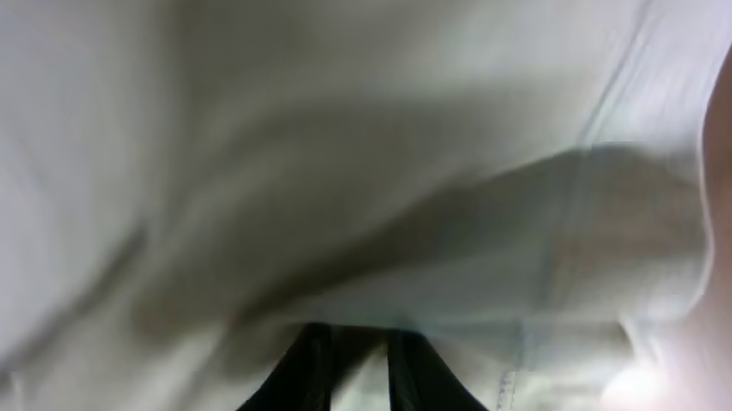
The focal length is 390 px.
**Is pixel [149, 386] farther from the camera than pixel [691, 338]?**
yes

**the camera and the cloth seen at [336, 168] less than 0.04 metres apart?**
no

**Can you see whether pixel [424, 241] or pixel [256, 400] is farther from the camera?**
pixel [424, 241]

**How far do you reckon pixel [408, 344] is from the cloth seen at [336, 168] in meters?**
0.044 metres

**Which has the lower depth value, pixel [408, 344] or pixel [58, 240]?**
pixel [408, 344]

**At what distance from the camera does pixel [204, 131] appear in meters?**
0.096 metres

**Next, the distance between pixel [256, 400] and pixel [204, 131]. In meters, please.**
0.066 metres

